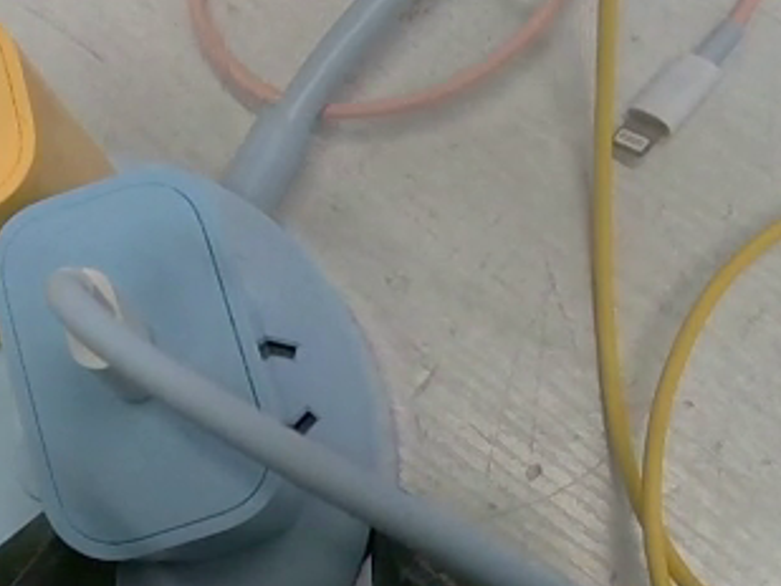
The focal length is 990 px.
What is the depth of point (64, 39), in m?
0.188
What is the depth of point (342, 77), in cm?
17.8
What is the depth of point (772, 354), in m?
0.159
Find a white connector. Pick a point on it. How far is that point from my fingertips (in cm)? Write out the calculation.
Where the fingertips would meet: at (244, 511), depth ≈ 14.9 cm
White connector: at (686, 82), depth ≈ 16.6 cm
Forward = object depth − fingertip depth = 16.6 − 14.9 = 1.7 cm
Right of the fingertips ≈ 7.4 cm
Down from the fingertips ≈ -7.1 cm
Distance = √(forward² + right² + down²) = √(1.7² + 7.4² + (-7.1)²) = 10.4 cm
